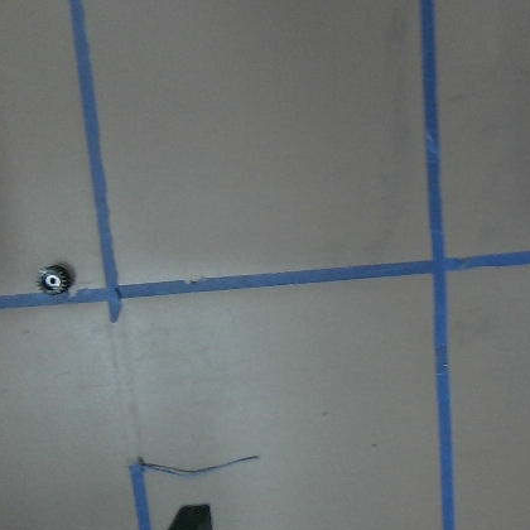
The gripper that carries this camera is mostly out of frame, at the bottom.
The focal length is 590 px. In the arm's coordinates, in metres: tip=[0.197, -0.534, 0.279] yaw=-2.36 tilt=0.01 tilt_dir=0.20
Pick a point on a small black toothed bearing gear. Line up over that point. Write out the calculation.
Small black toothed bearing gear: pixel (56, 276)
Where the gripper would land: (362, 337)
Gap right in the picture ≈ -0.225 m
Gap up in the picture ≈ 0.051 m
Picture right, in the arm's axes = (cos(yaw), sin(yaw)) = (cos(-2.36), sin(-2.36)) = (-0.710, -0.704)
Picture up, in the arm's axes = (-sin(yaw), cos(yaw)) = (0.704, -0.710)
Move = gap right × picture right + gap up × picture up = -0.225 × (-0.710, -0.704) + 0.051 × (0.704, -0.710) = (0.196, 0.122) m
Goal = tip + move = (0.197, -0.534) + (0.196, 0.122) = (0.393, -0.412) m
Length of the move = √(0.196² + 0.122²) = 0.231 m
Lined up before moving (within 0.02 m)? 0.231 ≥ 0.02, so no
